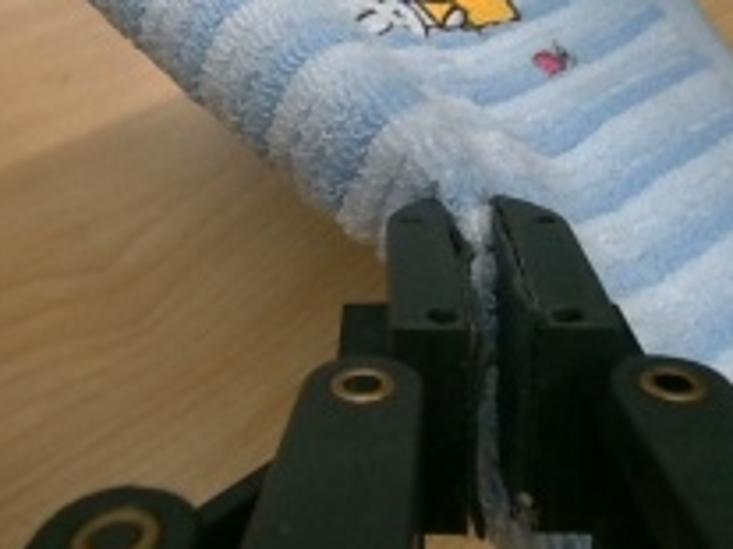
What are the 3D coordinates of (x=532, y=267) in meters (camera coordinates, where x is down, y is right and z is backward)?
(-0.001, 0.019, -0.087)

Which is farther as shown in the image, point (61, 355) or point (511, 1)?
point (61, 355)

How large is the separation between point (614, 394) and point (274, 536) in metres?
0.033

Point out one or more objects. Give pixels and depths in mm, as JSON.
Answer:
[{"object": "towel", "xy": [557, 8], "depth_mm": 188}]

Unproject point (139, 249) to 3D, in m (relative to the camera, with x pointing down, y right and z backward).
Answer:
(-0.009, -0.075, -0.257)

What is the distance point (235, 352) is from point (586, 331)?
0.560 feet

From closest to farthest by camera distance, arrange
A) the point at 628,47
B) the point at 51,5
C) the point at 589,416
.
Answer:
the point at 589,416
the point at 628,47
the point at 51,5

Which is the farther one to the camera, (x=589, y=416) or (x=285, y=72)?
(x=285, y=72)

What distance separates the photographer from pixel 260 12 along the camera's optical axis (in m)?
0.124

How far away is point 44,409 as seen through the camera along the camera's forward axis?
219 millimetres

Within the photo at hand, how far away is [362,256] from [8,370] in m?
0.113

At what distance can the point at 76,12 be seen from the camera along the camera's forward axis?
33.7cm

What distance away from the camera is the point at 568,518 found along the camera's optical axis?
0.273ft

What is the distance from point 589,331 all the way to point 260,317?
0.579ft

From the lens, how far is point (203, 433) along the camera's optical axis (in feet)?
0.716

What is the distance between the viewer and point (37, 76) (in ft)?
1.008

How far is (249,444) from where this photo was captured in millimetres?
217

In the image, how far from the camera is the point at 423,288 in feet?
0.274
